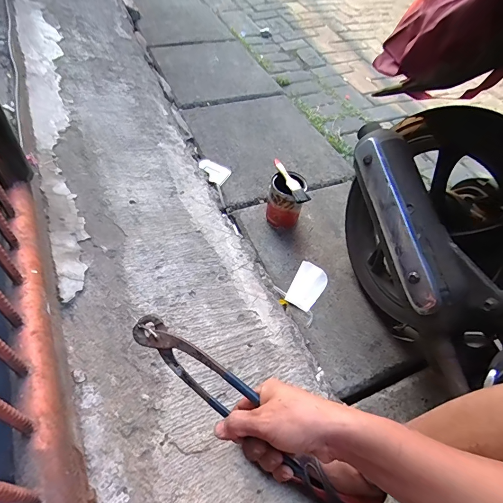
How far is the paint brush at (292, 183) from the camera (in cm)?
92.8
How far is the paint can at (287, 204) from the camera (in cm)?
98.0
